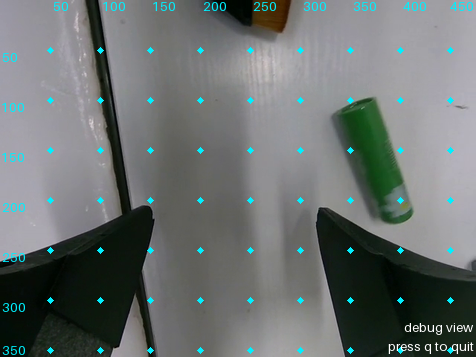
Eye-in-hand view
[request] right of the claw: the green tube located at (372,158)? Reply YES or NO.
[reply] YES.
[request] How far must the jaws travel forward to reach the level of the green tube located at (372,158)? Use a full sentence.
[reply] Ignoring sideways offset, the green tube located at (372,158) is ahead of the fingertips along the tool axis by 2.0 cm.
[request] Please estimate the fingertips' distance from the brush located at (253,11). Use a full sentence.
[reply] Measured from the fingertips, the brush located at (253,11) is 9.4 cm away.
